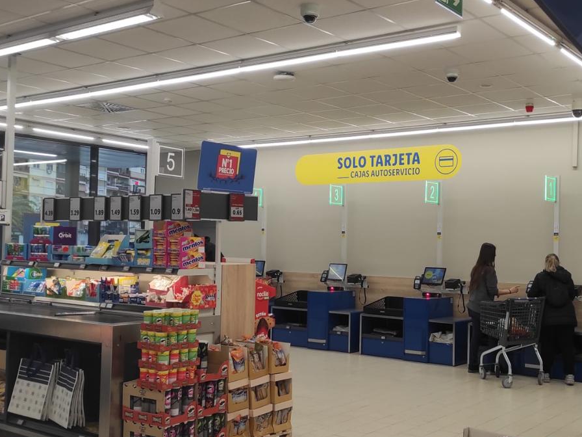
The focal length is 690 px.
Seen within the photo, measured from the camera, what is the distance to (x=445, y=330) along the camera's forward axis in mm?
10471

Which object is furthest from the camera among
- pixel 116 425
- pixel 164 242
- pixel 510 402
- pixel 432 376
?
pixel 432 376

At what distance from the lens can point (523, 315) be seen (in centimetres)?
889

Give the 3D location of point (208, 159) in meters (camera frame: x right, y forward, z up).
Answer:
(-0.73, 6.04, 0.52)

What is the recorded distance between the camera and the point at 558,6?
1.32 meters

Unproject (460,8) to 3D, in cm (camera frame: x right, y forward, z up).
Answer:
(129, 530, 160)

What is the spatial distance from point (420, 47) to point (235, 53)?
197cm

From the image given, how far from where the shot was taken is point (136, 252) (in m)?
6.30

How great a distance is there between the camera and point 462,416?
703cm

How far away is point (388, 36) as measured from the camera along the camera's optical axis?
672cm

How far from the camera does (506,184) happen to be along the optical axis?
424 inches

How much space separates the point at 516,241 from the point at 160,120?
595 centimetres

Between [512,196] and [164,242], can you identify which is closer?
[164,242]

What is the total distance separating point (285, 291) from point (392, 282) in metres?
2.29

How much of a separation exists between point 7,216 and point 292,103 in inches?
164

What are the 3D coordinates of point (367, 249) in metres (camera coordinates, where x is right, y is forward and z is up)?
(1.34, 12.13, -0.54)

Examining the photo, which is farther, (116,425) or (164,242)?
(164,242)

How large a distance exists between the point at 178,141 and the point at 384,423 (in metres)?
8.38

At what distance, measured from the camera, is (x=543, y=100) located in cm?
916

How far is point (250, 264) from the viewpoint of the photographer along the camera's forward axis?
626cm

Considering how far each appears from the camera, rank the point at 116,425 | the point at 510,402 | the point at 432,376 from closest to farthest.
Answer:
the point at 116,425, the point at 510,402, the point at 432,376

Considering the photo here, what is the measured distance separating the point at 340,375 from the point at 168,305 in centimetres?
395

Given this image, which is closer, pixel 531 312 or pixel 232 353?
pixel 232 353
